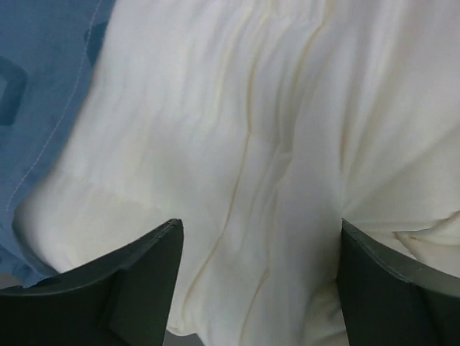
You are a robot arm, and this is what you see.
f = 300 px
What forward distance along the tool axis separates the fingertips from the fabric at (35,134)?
around 91 millimeters
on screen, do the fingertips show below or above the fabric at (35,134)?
below
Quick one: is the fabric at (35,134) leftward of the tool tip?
yes
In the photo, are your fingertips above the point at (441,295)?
yes
